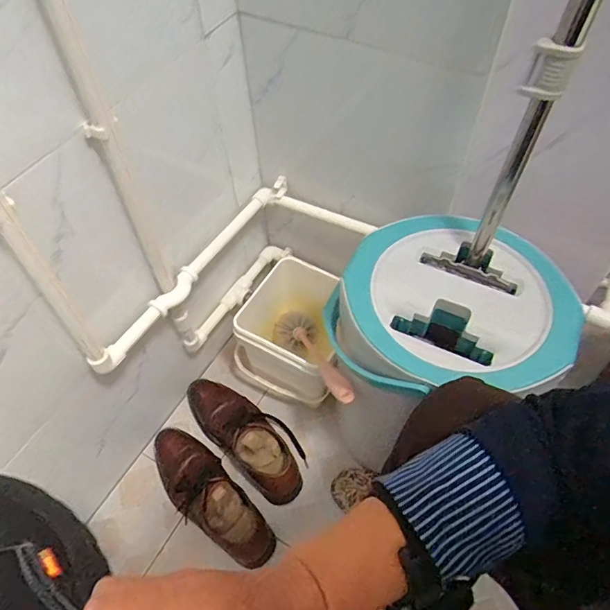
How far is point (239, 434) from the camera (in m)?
0.822
